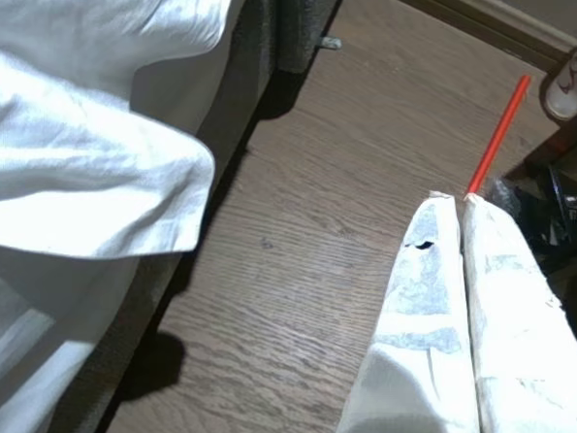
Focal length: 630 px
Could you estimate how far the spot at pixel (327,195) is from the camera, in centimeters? approximately 83.9 centimeters
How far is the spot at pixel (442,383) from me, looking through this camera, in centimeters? approximately 8.0 centimeters
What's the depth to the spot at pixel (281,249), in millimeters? approximately 815 millimeters
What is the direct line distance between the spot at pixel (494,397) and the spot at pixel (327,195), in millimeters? approximately 764 millimeters
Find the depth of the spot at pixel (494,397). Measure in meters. approximately 0.078 meters
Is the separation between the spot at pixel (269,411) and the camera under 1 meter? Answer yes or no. yes
